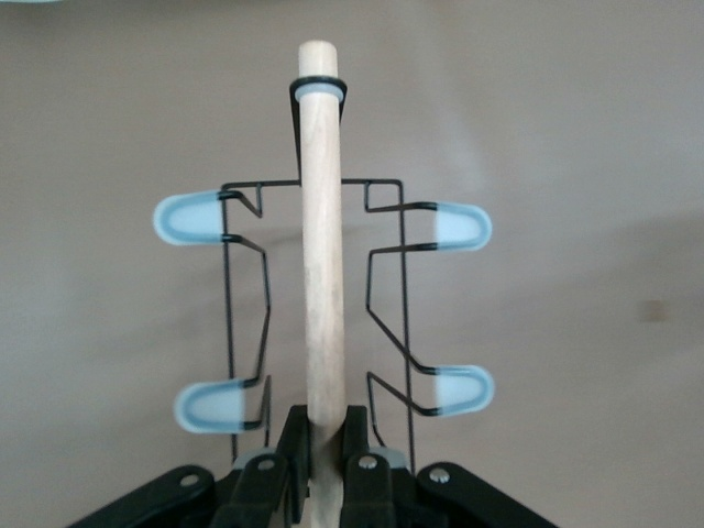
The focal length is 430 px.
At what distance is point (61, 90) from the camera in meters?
0.413

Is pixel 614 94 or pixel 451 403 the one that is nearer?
pixel 451 403

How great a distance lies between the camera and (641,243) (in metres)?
0.466

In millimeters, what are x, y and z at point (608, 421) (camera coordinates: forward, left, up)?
(448, -269, -162)

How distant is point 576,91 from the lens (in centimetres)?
47.1

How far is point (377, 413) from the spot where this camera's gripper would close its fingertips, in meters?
0.273

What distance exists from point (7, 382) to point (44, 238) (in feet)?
0.447

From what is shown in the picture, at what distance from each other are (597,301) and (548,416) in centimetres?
13.3

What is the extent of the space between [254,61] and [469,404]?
1.326 feet

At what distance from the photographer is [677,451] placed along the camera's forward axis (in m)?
0.454

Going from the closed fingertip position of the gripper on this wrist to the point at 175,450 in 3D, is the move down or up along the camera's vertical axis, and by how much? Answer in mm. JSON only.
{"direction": "down", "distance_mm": 110}

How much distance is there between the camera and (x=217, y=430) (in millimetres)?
163

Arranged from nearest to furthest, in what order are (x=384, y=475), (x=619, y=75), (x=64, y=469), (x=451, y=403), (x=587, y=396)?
(x=384, y=475) < (x=451, y=403) < (x=64, y=469) < (x=587, y=396) < (x=619, y=75)

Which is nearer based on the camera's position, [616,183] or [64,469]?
[64,469]

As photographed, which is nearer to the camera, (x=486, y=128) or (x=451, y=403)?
(x=451, y=403)

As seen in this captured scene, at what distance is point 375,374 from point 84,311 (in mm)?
286

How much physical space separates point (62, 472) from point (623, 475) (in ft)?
1.823

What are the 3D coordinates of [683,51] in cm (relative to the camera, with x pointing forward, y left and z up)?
(48.8, -37.8, 25.1)

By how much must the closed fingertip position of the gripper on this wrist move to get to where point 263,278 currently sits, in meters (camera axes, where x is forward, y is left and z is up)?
(0.255, 0.080, 0.052)

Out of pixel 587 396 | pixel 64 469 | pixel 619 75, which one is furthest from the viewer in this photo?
pixel 619 75

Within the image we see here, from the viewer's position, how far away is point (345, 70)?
445 millimetres

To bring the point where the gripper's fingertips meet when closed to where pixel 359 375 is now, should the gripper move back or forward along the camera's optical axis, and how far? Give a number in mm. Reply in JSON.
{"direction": "forward", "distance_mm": 260}

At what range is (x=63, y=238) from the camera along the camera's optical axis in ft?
1.323

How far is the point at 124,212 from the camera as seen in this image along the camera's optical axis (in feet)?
1.349

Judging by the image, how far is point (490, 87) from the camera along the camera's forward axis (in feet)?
1.512

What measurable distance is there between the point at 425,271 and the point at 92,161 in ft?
1.133

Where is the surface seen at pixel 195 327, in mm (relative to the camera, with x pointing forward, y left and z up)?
(411, 155, -56)
